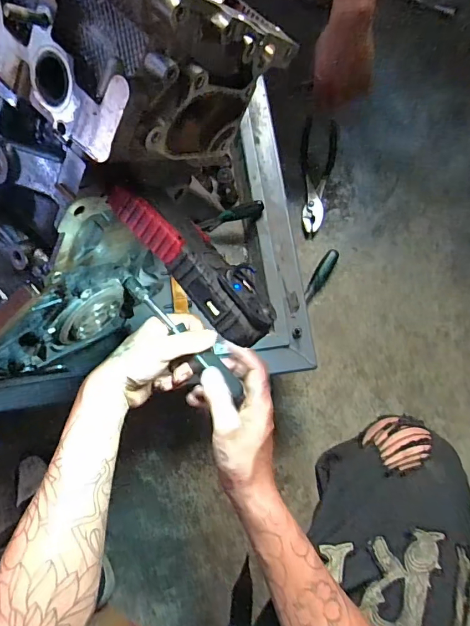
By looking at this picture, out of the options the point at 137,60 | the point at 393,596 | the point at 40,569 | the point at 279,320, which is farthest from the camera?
the point at 279,320

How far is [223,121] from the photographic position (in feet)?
1.161

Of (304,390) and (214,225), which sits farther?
(304,390)

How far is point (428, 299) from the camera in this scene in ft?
2.543

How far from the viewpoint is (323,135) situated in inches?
32.59

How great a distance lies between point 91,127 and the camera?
28.0cm

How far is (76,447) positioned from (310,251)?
54.8cm

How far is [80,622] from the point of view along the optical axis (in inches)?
13.26

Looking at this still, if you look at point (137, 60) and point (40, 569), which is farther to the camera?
point (40, 569)

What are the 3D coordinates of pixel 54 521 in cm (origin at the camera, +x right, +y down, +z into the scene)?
(-14.8, 17.1, 35.3)

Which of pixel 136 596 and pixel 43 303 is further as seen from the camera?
pixel 136 596

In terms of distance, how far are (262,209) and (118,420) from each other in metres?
0.371

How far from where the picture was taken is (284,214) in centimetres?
64.0

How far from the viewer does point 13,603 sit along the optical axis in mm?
314

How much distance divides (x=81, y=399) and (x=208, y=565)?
0.459m

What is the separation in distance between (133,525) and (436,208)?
2.571 ft

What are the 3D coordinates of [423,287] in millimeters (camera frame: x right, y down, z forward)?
(341, -47, 777)

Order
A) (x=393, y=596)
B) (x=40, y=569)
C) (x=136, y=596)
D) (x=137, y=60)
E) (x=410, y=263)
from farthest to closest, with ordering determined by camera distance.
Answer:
1. (x=410, y=263)
2. (x=136, y=596)
3. (x=393, y=596)
4. (x=40, y=569)
5. (x=137, y=60)

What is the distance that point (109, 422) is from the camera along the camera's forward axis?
0.413m

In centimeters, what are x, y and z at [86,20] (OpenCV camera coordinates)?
(-9.3, -18.4, 26.8)

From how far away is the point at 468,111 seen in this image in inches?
34.07

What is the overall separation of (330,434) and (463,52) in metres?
0.809

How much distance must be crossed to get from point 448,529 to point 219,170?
55.0 centimetres
